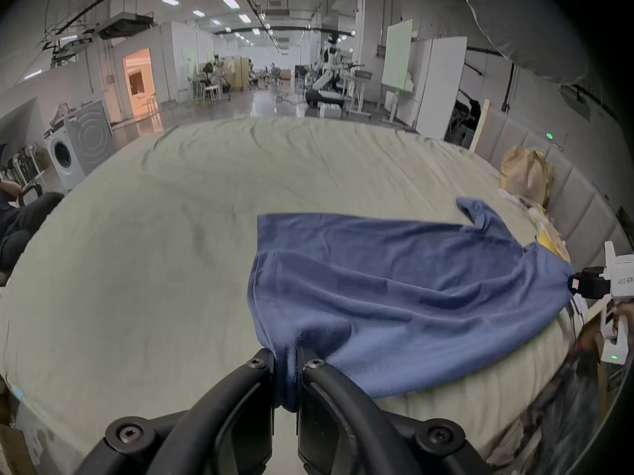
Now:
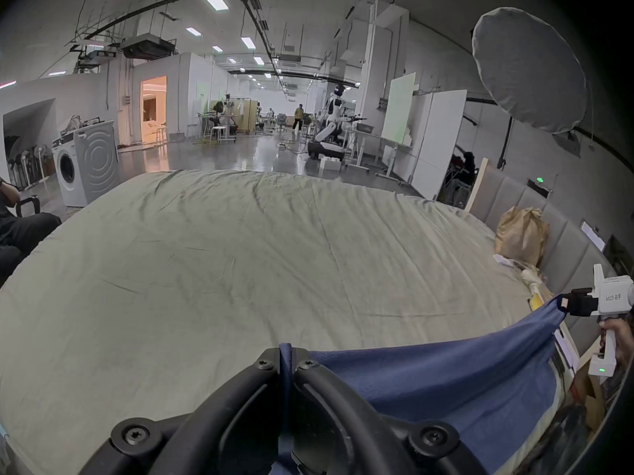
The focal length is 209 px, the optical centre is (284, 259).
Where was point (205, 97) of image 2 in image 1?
[192, 61]
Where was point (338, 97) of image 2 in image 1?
[333, 45]
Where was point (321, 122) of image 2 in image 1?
[317, 71]
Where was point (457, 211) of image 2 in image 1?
[461, 150]
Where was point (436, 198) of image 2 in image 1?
[441, 140]
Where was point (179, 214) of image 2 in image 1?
[180, 160]
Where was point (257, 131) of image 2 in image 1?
[252, 87]
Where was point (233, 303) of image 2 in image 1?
[236, 218]
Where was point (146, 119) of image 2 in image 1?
[134, 93]
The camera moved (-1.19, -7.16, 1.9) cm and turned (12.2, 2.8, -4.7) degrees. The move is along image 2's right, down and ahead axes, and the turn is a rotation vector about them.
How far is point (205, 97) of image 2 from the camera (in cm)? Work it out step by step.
In image 1: (192, 61)
Lens distortion: too large to triangulate
Depth by eye ~ 513.6 cm
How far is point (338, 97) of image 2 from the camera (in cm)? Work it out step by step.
In image 1: (333, 45)
Lens distortion: too large to triangulate
Depth by eye ~ 293.0 cm
